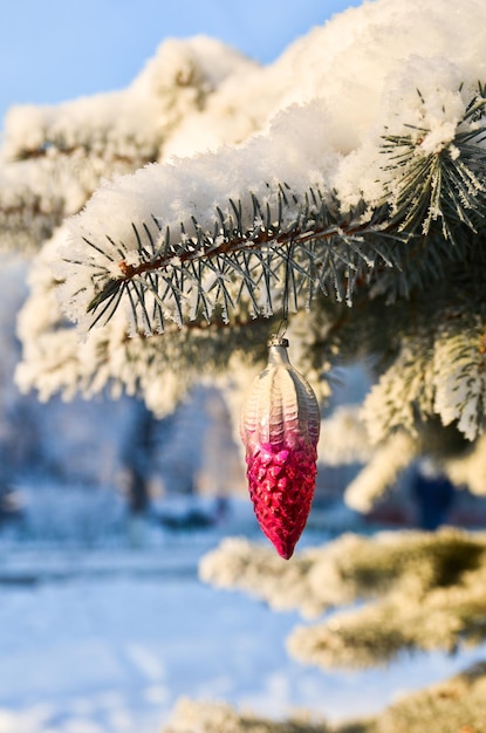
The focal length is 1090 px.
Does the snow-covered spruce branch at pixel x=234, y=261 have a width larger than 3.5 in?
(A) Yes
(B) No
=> B
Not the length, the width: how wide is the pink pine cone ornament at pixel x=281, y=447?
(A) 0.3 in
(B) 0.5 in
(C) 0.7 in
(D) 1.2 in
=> D
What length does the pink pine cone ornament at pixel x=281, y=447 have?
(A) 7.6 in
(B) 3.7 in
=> B
